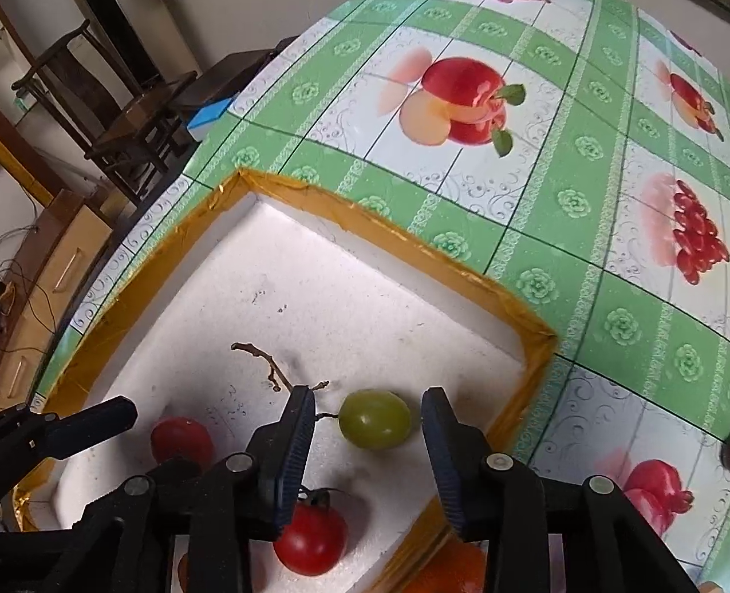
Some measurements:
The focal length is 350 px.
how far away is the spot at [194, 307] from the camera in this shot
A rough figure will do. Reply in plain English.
The spot at [194, 307] is at a depth of 0.19 m.
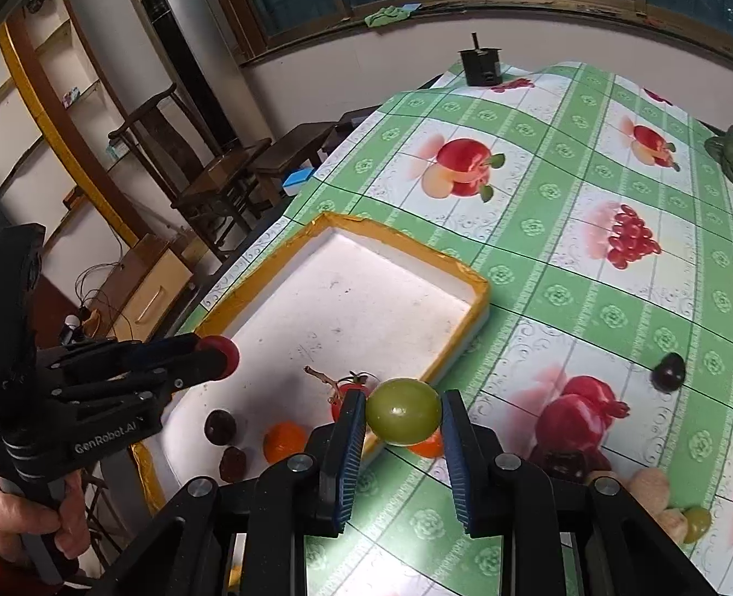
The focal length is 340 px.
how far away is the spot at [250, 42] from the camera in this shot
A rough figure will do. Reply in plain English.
The spot at [250, 42] is at a depth of 1.41 m.
